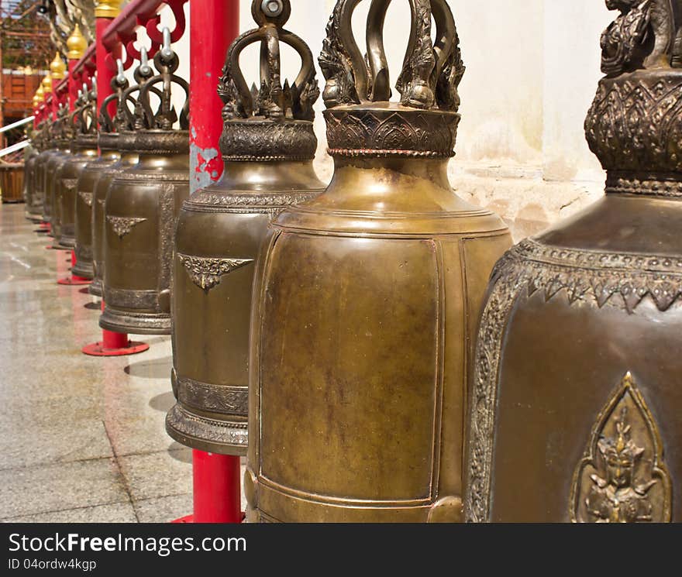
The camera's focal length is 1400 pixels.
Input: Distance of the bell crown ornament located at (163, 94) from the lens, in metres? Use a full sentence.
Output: The bell crown ornament located at (163, 94) sits 3.44 meters from the camera.
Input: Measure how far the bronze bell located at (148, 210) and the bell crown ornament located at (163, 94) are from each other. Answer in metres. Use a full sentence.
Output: The 3D distance between the bronze bell located at (148, 210) and the bell crown ornament located at (163, 94) comes to 0.29 meters.
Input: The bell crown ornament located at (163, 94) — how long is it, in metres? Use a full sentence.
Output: The estimated length of the bell crown ornament located at (163, 94) is 0.25 meters.
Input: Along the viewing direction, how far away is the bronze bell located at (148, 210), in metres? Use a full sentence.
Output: Seen from the camera, the bronze bell located at (148, 210) lies at a depth of 3.44 meters.
